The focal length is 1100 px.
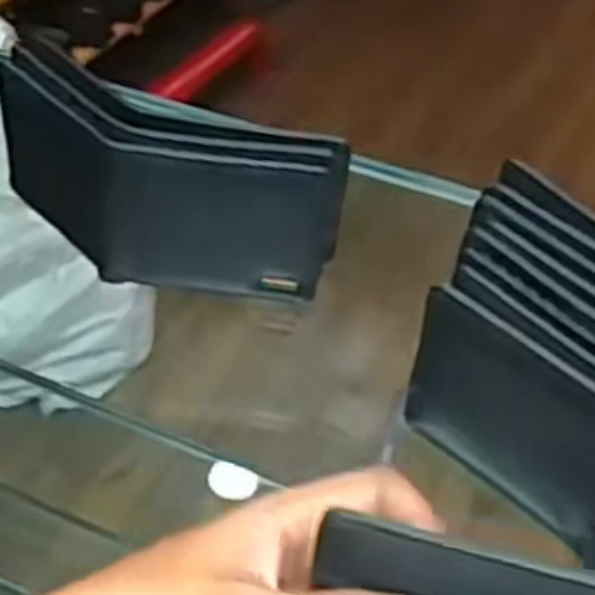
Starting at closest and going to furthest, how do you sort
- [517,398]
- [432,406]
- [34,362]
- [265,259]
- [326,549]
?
[326,549] → [517,398] → [432,406] → [265,259] → [34,362]

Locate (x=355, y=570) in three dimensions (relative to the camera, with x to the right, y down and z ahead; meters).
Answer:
(0.019, 0.092, 0.369)

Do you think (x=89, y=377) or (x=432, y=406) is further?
(x=89, y=377)

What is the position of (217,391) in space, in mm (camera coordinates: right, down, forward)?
(-158, 185, 2153)

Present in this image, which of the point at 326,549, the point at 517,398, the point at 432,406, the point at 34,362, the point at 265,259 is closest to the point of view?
the point at 326,549

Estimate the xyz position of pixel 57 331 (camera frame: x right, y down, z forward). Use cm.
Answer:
(-44.0, 6.2, 198.5)

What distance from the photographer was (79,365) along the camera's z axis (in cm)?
201.9

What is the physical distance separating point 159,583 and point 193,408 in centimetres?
179.4

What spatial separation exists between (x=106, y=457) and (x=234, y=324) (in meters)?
0.430

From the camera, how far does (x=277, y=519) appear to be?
391mm

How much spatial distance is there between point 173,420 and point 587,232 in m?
1.676

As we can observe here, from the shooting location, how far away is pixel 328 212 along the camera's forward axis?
59.2 cm

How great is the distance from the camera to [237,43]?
2.849m

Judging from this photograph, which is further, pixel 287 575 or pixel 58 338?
pixel 58 338

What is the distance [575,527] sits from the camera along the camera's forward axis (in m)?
0.481

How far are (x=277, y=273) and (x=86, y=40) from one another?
206.4 cm

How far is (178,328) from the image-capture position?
84.29 inches

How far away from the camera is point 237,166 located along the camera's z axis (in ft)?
1.839

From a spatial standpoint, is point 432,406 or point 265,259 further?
point 265,259

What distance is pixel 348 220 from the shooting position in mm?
2084

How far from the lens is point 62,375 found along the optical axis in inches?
79.09

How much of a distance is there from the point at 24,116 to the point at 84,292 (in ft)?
4.615

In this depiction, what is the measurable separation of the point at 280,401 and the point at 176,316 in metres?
0.264
